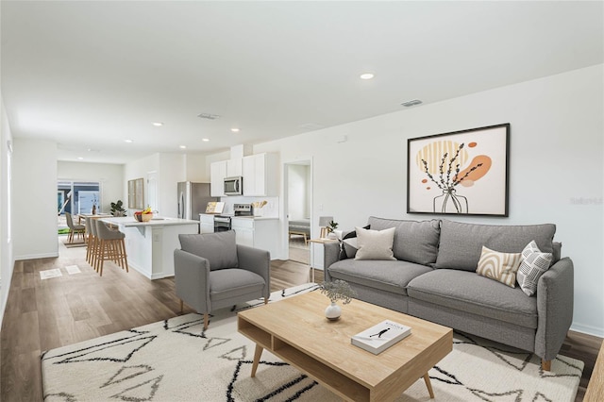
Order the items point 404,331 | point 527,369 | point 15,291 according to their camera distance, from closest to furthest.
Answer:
point 404,331 → point 527,369 → point 15,291

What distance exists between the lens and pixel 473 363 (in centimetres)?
246

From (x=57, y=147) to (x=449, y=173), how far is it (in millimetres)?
8200

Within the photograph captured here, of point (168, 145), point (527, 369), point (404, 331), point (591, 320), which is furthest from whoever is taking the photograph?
point (168, 145)

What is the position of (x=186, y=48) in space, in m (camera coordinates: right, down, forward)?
(-0.93, -1.22, 2.56)

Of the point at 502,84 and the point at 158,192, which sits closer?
the point at 502,84

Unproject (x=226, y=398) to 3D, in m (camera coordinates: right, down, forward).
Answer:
(-0.48, 1.25, 2.02)

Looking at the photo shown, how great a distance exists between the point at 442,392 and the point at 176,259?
2.74 metres

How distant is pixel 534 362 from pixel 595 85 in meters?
2.50

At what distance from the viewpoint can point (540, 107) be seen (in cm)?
320

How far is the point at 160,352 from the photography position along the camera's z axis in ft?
8.58

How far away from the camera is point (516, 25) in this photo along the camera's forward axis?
2.23 metres

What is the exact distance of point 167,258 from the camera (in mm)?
5078

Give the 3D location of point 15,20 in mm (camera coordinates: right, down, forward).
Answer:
(-1911, -1206, 2129)

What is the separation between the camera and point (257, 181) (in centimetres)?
649

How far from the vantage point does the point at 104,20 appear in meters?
2.14

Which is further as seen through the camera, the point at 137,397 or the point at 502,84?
the point at 502,84

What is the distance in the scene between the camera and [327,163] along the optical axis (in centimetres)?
546

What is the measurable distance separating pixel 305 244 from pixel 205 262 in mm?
5616

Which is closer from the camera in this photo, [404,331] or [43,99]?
[404,331]

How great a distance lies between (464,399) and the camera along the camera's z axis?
2.04 meters

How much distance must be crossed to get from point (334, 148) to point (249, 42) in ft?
9.99

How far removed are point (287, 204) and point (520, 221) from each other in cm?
403
